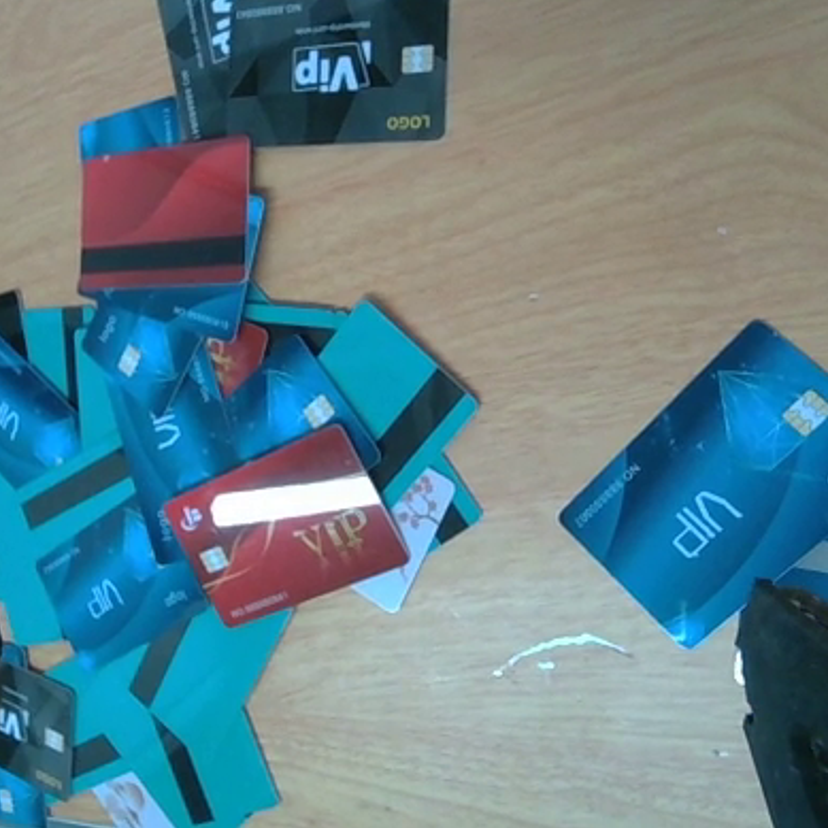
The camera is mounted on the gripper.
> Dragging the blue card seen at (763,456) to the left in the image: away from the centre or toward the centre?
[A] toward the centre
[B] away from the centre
[A] toward the centre
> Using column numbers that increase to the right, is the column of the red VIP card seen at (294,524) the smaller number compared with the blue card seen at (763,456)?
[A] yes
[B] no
[A] yes
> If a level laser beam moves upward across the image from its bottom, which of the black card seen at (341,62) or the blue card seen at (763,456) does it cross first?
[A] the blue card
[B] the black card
[A] the blue card
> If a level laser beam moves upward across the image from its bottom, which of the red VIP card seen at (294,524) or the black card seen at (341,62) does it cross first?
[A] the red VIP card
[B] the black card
[A] the red VIP card
